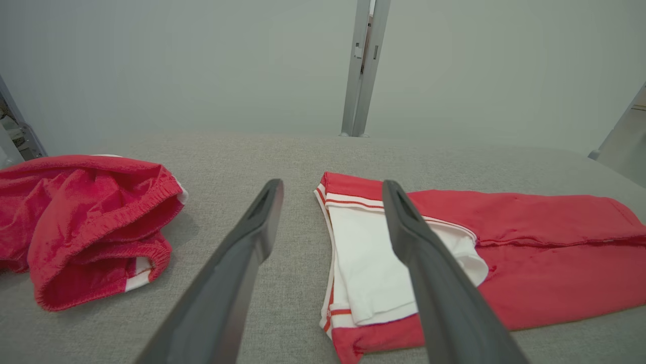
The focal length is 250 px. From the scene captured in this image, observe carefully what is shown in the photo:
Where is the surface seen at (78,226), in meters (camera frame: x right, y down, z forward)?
(-0.197, 0.043, 0.191)

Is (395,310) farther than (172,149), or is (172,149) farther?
(172,149)

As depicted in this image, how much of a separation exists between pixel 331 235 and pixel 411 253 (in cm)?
18.6

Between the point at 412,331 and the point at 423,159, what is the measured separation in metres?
0.30

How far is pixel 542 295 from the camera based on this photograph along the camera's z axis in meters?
0.21

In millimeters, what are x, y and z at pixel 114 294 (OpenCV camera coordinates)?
(-178, 104, 203)

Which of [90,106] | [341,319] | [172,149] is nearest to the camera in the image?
[341,319]

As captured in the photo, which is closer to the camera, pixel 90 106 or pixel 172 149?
pixel 172 149

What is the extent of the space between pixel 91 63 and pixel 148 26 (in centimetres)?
20.8

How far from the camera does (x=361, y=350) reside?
0.18m

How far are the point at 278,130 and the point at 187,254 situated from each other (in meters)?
0.60

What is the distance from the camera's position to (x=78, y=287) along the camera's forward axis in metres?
0.19

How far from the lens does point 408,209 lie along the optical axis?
0.09 meters

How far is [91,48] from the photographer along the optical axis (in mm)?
625

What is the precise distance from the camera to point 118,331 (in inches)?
7.25

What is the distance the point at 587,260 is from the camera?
0.834 feet

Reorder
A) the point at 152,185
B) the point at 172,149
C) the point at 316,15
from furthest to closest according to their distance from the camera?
1. the point at 316,15
2. the point at 172,149
3. the point at 152,185

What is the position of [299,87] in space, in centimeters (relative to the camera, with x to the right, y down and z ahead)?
(-6.6, -25.2, 72.3)

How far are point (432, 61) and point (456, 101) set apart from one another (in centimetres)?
16.1

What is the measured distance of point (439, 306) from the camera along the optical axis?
6.3 centimetres

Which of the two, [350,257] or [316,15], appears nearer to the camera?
[350,257]

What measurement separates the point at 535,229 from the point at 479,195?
2.74 inches

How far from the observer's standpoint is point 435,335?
62mm
